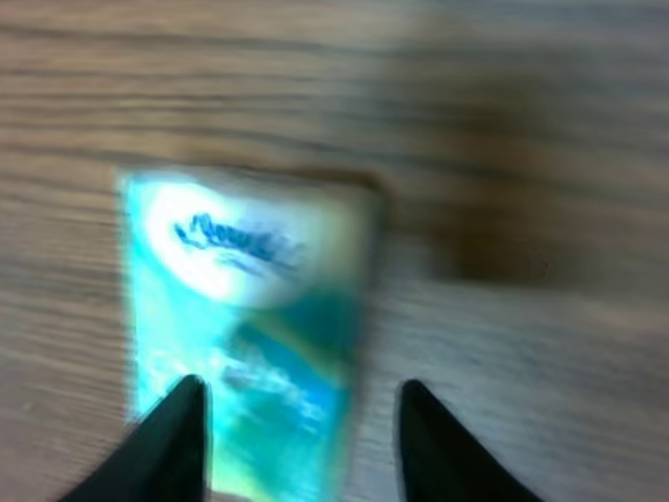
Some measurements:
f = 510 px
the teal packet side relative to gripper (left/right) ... Left.
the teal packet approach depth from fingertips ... 2.6 cm.
